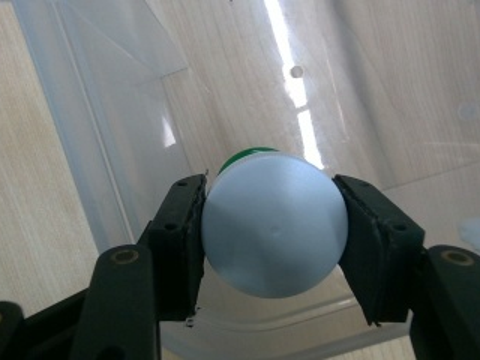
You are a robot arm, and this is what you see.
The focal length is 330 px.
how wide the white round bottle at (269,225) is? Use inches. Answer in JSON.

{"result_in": 1.5}

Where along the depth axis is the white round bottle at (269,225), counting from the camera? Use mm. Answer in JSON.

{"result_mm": 85}

